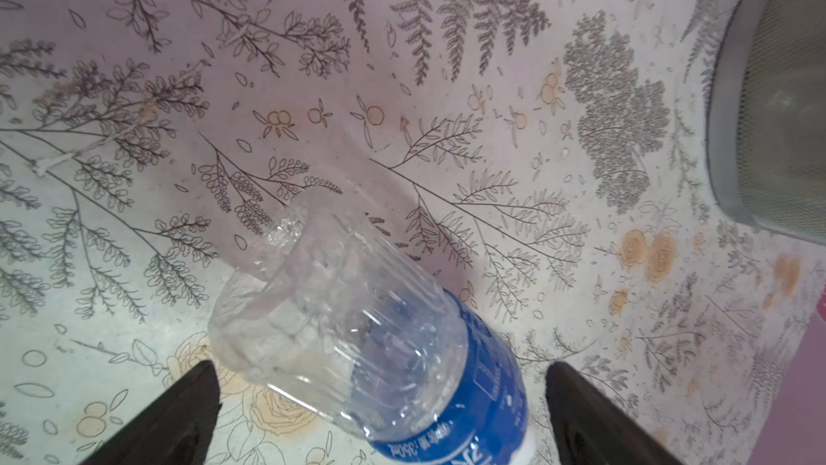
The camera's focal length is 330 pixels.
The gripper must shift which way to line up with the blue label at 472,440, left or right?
right
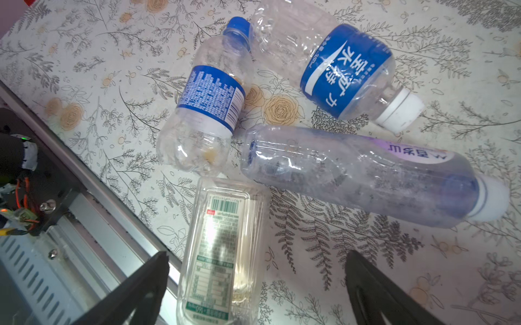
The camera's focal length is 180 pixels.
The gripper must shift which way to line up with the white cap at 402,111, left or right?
right
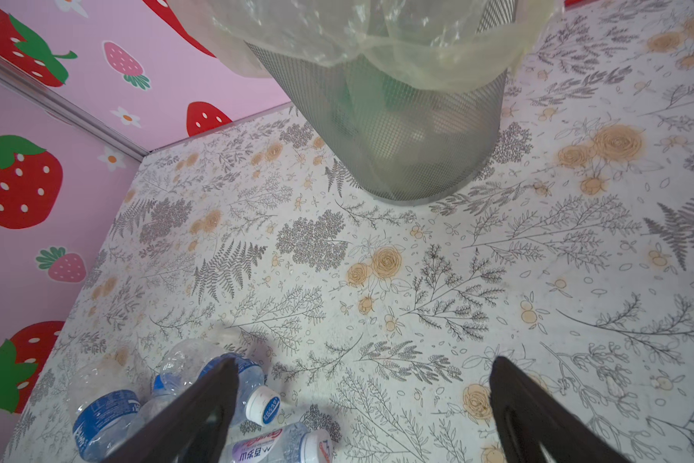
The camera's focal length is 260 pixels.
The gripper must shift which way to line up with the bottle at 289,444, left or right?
left
